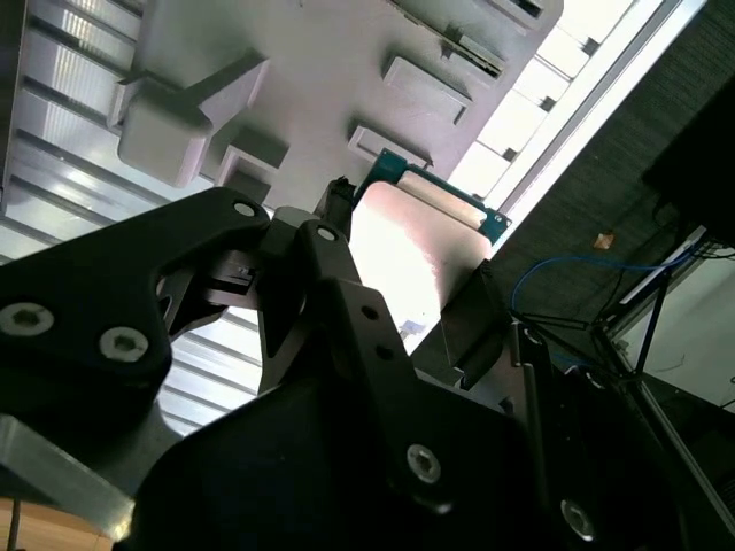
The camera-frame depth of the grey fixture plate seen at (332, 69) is 11.1 inches.
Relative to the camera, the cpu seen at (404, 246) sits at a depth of 5.7 inches.
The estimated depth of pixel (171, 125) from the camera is 6.6 inches.
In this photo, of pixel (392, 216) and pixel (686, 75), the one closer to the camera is pixel (392, 216).
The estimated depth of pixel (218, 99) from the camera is 8.3 inches.
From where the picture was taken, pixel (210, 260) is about 3.9 inches away.
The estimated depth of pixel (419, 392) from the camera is 3.0 inches.
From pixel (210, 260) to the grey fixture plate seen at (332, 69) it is 8.8 inches.
